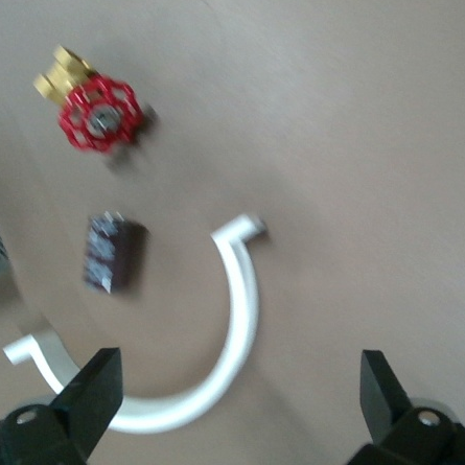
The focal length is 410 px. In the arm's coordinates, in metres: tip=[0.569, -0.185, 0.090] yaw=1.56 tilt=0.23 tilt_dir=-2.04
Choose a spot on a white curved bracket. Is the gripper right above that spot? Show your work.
White curved bracket: pixel (139, 415)
Where the gripper would land: (281, 317)
Gap right in the picture ≈ -0.090 m
Gap up in the picture ≈ -0.061 m
Picture right, in the arm's axes = (cos(yaw), sin(yaw)) = (cos(1.56), sin(1.56)) = (0.011, 1.000)
Picture up, in the arm's axes = (-sin(yaw), cos(yaw)) = (-1.000, 0.011)
Move = gap right · picture right + gap up · picture up = -0.090 · (0.011, 1.000) + (-0.061) · (-1.000, 0.011) = (0.060, -0.091) m
New position = tip + move = (0.569, -0.185) + (0.060, -0.091) = (0.629, -0.276) m
Length of the move = √(0.060² + (-0.091)²) = 0.109 m
Lined up (within 0.02 m)? 0.109 ≥ 0.02, so no
